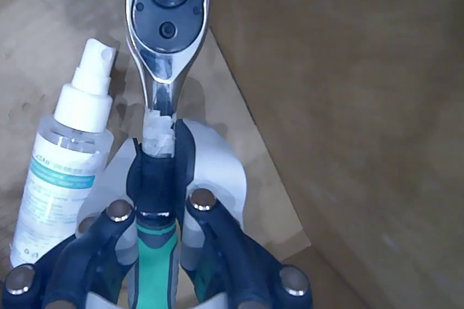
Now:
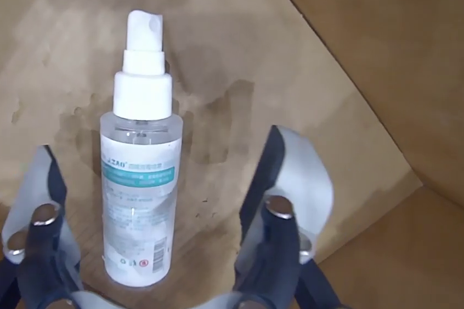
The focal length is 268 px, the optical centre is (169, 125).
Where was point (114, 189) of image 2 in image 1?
[35, 182]
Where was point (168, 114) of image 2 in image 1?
[101, 130]
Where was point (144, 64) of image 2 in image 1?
[90, 83]
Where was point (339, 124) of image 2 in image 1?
[249, 174]
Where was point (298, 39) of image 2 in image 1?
[228, 96]
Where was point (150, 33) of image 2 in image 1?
[101, 60]
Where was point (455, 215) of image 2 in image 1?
[327, 275]
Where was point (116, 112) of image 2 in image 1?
[55, 117]
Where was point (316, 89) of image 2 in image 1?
[235, 140]
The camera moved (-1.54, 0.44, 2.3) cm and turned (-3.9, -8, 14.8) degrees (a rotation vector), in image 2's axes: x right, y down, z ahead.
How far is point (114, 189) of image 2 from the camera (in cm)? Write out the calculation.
In image 1: (35, 182)
Lens distortion: small
Corrected for the turn = (35, 182) rotated by (3.9, 8, -14.8) degrees = (95, 186)
Disparity in x = 95 - 114 = -19 px
Pixels from centre = 95 - 169 = -74 px
Depth = (focal length × move right - pixels from centre × move ahead) / disparity = (268 × (-1.54) - (-74) × 2.3) / (-19) = (-412.72 - (-170.2)) / (-19) = -242.52 / (-19) = 12.8 cm
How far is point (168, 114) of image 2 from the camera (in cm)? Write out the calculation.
In image 1: (101, 130)
Lens distortion: small
Corrected for the turn = (101, 130) rotated by (3.9, 8, -14.8) degrees = (140, 124)
Disparity in x = 140 - 168 = -28 px
Pixels from centre = 140 - 169 = -29 px
Depth = (focal length × move right - pixels from centre × move ahead) / disparity = (268 × (-1.54) - (-29) × 2.3) / (-28) = (-412.72 - (-66.7)) / (-28) = -346.02 / (-28) = 12.4 cm
